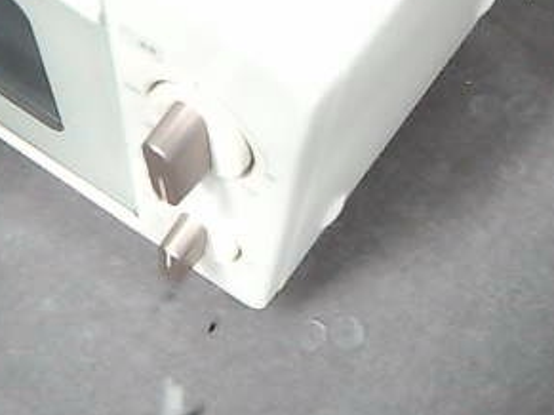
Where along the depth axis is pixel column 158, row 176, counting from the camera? roughly 23.8 cm
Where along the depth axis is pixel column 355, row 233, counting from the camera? roughly 40.5 cm
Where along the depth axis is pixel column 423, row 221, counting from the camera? roughly 41.1 cm
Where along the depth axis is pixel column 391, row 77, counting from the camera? roughly 26.5 cm
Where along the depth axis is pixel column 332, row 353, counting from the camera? roughly 38.2 cm
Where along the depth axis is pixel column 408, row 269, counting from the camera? roughly 40.1 cm
